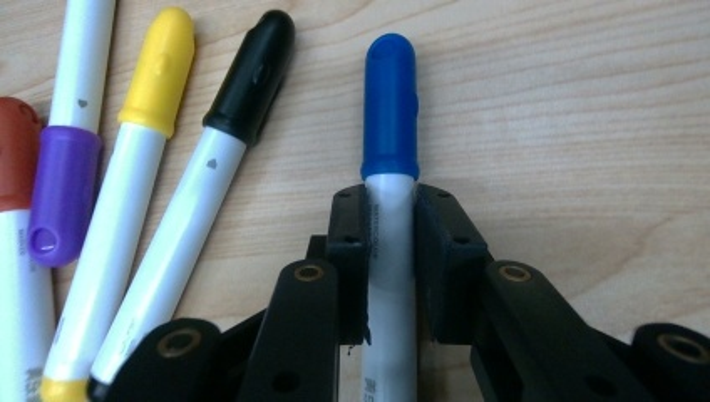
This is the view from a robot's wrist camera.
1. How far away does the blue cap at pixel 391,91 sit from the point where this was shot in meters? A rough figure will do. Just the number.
0.09
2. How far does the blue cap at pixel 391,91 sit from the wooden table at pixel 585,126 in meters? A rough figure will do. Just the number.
0.06
